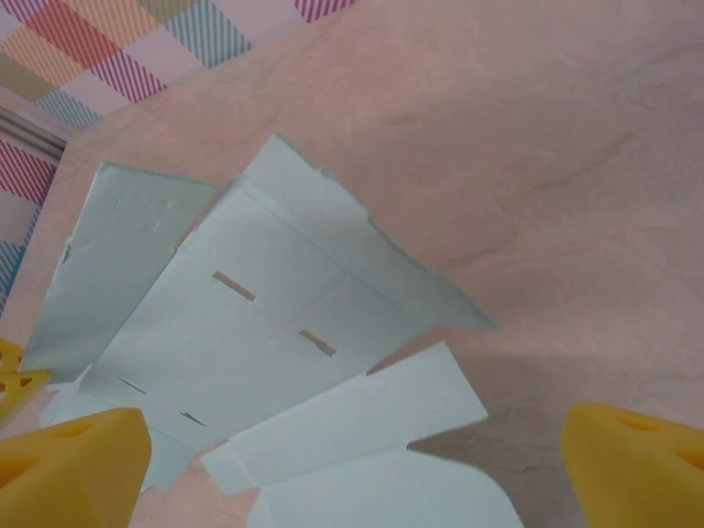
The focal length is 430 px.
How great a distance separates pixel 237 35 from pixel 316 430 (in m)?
0.53

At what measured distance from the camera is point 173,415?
287 millimetres

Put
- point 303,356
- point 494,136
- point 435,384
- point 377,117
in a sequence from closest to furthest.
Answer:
1. point 435,384
2. point 303,356
3. point 494,136
4. point 377,117

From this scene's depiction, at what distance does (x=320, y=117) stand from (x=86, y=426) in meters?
0.41

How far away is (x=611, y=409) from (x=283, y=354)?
0.489 ft

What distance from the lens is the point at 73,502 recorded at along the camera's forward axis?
71 mm

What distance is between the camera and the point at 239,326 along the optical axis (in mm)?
200

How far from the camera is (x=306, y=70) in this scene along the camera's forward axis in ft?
1.61

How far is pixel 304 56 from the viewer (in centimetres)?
50.4

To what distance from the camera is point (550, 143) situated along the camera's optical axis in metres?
0.31

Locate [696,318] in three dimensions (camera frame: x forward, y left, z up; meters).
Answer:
(0.233, -0.191, -0.029)

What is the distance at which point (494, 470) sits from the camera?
0.26 metres

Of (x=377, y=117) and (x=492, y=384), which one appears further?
(x=377, y=117)

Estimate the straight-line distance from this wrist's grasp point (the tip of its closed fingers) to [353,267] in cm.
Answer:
7.8

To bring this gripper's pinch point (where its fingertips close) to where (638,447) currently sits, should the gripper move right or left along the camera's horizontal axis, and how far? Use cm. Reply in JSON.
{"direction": "right", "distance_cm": 4.6}

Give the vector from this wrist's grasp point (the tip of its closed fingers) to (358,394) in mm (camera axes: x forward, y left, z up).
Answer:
(115, -4, -27)

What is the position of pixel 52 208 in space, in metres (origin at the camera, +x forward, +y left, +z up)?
(0.734, 0.505, 0.098)

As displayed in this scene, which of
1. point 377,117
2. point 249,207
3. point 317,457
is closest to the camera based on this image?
point 249,207

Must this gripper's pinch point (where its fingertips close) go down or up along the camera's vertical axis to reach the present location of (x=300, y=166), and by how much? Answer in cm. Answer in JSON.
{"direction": "up", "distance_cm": 6.7}

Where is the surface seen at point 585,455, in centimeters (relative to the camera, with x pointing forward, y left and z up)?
(8.5, -4.7, -3.8)

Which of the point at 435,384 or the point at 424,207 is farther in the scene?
the point at 424,207

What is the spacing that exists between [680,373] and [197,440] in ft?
0.99

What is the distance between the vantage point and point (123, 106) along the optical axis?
28.26 inches

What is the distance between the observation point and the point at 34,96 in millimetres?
717

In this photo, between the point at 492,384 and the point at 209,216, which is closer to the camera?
the point at 209,216

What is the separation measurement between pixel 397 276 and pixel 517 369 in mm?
154
